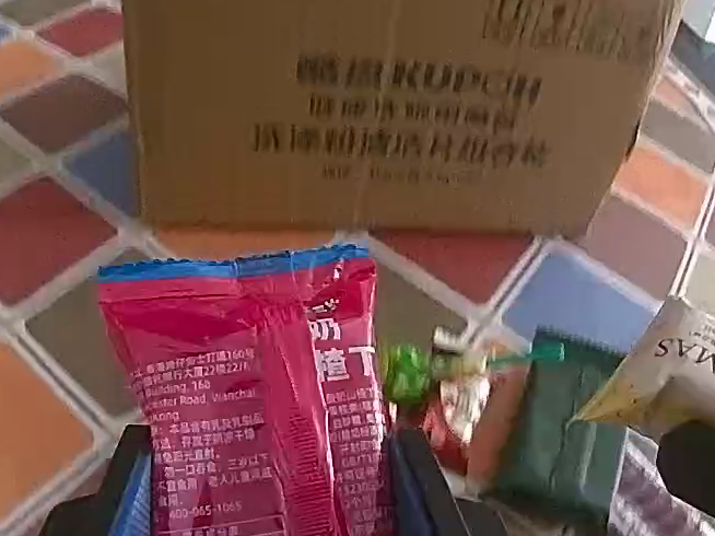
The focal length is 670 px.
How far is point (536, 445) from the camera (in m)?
0.23
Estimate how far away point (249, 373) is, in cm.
11.1
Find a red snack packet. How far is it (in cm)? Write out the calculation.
Position in the image: (247, 362)
Opposite edges: (154, 467), (382, 444)
Span in the image = sqrt((382 - 154)**2 + (467 - 444)**2) = 229 px
True span ~ 3.7 cm
Distance = focal length * true span / span in the image = 670 * 3.7 / 229 = 10.8 cm
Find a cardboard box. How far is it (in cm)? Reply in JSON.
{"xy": [350, 42], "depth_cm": 23.9}
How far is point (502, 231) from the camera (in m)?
0.32
